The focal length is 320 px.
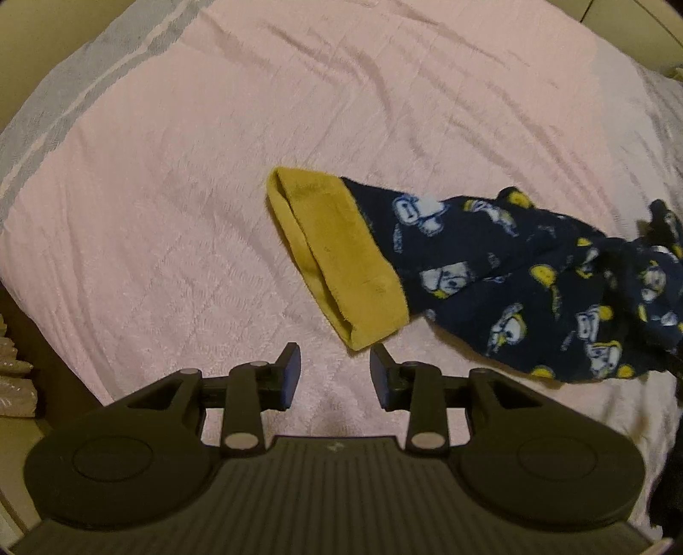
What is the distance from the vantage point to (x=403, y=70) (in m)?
0.368

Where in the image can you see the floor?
(60, 384)

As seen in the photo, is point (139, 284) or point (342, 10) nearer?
point (139, 284)

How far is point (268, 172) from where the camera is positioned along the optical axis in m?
0.316

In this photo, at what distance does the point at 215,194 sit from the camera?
1.014 feet

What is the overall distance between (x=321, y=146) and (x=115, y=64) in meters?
0.481

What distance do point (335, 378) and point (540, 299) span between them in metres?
0.207

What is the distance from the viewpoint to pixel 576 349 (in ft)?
0.823

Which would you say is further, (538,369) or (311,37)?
(311,37)

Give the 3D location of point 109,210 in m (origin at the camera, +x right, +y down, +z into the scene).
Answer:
(-0.269, -0.078, 0.301)

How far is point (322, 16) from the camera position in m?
0.406

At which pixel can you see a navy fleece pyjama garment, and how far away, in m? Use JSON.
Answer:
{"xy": [512, 290], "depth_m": 0.262}

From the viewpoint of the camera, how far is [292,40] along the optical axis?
38.5 cm

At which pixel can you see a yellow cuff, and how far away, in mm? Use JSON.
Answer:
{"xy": [337, 255], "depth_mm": 274}

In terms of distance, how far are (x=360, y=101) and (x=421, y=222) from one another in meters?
0.189

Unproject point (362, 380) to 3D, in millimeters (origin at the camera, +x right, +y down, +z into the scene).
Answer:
(21, 89, 261)

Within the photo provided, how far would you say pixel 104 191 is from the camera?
309mm

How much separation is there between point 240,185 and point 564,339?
1.203 ft

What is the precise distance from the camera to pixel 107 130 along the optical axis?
339 mm

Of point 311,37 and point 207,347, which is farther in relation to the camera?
point 311,37
